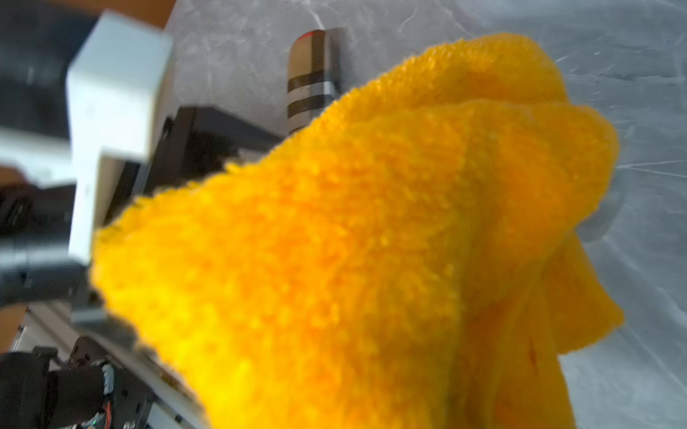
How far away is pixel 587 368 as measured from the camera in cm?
23.9

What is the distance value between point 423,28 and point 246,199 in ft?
1.273

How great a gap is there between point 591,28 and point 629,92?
6.9cm

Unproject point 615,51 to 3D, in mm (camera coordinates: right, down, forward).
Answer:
(237, -133, 257)

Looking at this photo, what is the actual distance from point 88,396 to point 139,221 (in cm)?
56.9

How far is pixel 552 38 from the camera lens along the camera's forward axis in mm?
287

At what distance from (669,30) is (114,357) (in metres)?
0.736

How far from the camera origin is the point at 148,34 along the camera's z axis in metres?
0.109

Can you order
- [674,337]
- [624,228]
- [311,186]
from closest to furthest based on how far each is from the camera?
[311,186], [674,337], [624,228]

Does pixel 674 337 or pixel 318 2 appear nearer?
pixel 674 337

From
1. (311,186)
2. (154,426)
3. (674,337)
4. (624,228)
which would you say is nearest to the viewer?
(311,186)

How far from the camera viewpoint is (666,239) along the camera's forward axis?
223mm

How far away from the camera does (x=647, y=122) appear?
23.8cm

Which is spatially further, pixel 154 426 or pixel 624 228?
pixel 154 426

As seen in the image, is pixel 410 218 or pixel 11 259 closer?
pixel 410 218

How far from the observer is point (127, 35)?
0.104 m

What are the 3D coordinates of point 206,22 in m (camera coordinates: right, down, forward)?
(-0.253, -0.337, 0.626)

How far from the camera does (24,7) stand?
3.75 inches

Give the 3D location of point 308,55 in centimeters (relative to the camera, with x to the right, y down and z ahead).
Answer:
(-4.3, -18.6, 40.8)

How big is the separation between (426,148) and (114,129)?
9.4 cm

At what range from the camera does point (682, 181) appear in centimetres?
22.2

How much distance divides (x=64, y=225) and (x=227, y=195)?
0.160 metres

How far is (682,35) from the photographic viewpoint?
0.232 meters
